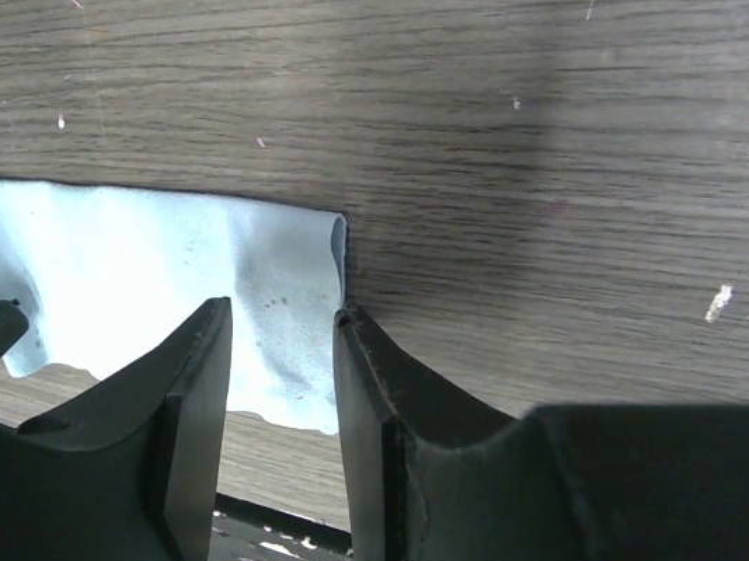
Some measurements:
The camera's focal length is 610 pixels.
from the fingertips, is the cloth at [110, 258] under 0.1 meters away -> yes
